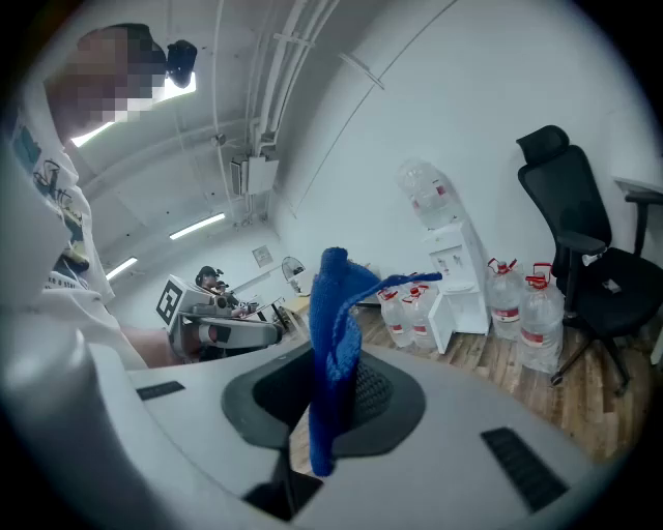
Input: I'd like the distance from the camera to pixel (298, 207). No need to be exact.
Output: 289 cm
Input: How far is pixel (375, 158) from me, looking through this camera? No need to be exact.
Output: 128 cm
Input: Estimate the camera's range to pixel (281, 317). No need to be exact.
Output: 345 cm
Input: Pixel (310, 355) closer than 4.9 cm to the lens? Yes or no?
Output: no
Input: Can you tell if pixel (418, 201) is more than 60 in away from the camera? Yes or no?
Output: no
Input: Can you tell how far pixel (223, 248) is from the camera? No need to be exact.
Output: 402 cm
